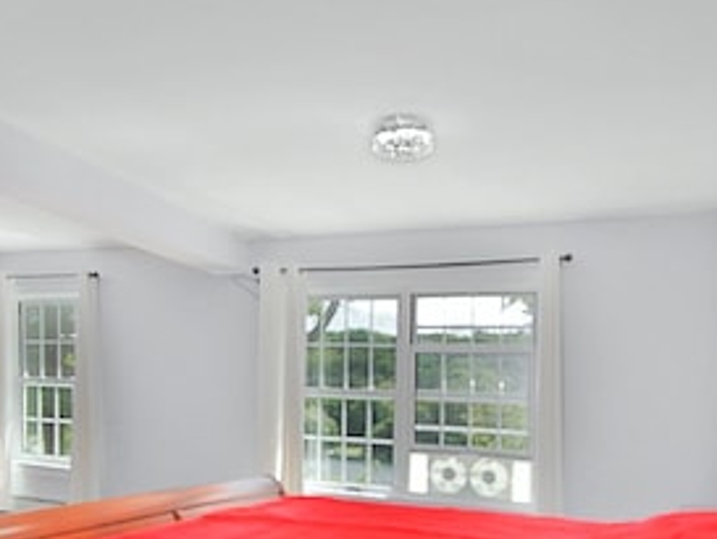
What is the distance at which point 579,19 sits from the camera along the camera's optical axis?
291 cm

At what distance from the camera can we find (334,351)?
668cm

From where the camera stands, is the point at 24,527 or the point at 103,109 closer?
the point at 24,527

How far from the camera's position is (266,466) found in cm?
633

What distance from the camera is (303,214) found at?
5826 millimetres

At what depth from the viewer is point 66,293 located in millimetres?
7173

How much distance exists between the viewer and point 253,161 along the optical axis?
4.44 m

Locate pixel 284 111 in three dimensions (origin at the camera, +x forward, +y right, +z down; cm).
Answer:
(368, -33, -66)

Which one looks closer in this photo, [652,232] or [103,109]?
[103,109]

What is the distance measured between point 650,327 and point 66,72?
13.9ft

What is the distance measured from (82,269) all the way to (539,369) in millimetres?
3739

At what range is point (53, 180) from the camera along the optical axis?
3.96 m

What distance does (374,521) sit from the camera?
3174 mm

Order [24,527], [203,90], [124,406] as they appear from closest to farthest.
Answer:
1. [24,527]
2. [203,90]
3. [124,406]

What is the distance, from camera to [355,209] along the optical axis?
18.7ft

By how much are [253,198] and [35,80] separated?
2.23 metres

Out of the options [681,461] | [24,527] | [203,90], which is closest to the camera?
[24,527]

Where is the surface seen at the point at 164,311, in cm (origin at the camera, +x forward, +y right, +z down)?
(691, -160, 34)

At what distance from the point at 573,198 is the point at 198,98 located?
2.76 metres

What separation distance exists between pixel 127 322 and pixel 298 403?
1681mm

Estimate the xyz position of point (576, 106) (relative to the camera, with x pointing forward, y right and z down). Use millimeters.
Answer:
(3743, 825, -639)

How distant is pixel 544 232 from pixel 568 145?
2.00 m

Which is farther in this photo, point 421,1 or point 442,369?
point 442,369
